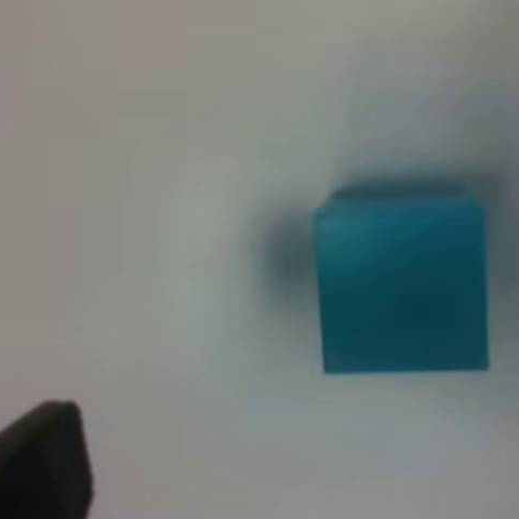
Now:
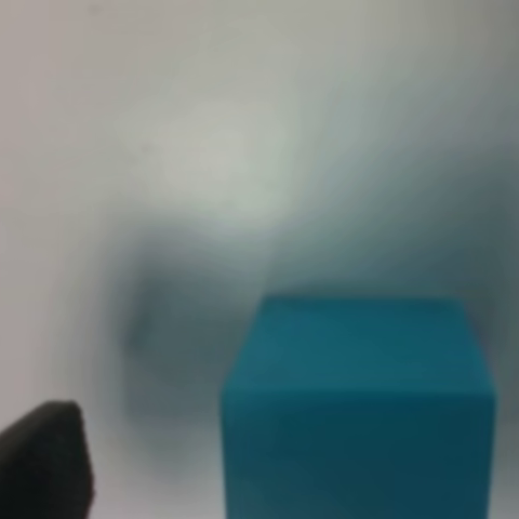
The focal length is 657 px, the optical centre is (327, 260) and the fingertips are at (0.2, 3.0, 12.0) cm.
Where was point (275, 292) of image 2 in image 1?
[341, 189]
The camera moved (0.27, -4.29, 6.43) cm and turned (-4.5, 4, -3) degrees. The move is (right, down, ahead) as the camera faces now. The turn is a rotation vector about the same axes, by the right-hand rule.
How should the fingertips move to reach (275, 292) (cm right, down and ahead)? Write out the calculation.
Match in image 1: (341, 189)
Lens distortion: small
With the camera's turn undone = (341, 189) rotated by (4.5, -4, 3) degrees = (300, 136)
Parallax in y = 136 - 292 = -156 px
Pixels from centre = 136 - 260 = -124 px
Depth = (focal length * move down - pixels from centre * move ahead) / parallax = (657 * (-4.29) - (-124) * 6.43) / (-156) = (-2818.53 - (-797.32)) / (-156) = -2021.21 / (-156) = 13.0 cm
Right of the camera = (x - centre x) * depth / focal length = (275 - 327) * 13.0 / 657 = -1.0 cm
Down from the camera = (y - centre y) * depth / focal length = (292 - 260) * 13.0 / 657 = 0.6 cm
From the fingertips = (right, down, depth) - fingertips = (-1.0, 0.6, 13.0) - (0.2, 3.0, 12.0) = (-1.2, -2.4, 1.0) cm
Would the fingertips close on that exact spot? no
